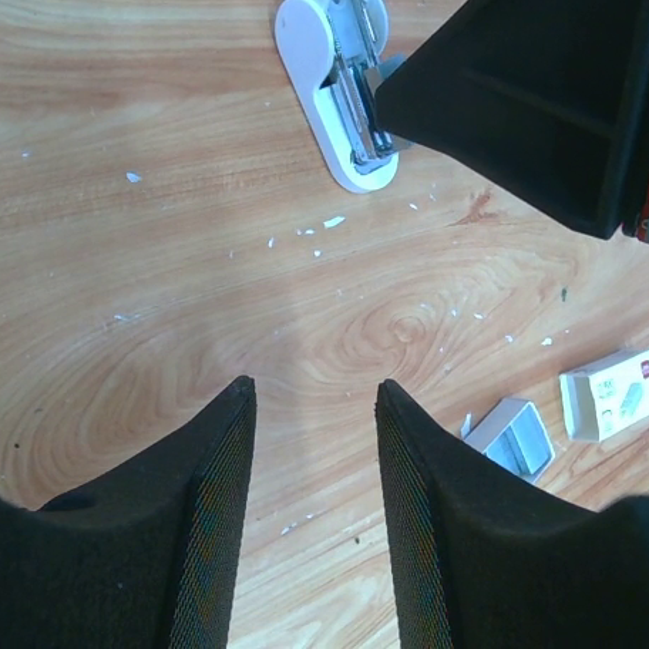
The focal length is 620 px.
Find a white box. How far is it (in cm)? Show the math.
Position in the image: (609, 389)
Opposite edges: (597, 360), (624, 428)
Size in pixels = √((624 - 597)² + (428 - 360)²) = 73 px
Physical size ≈ 3.3 cm
Depth = focal length · physical size / size in pixels = 620 · 3.3 / 73 = 28.0 cm
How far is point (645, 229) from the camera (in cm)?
12.3
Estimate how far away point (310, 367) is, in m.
0.207
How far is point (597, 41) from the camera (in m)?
0.124
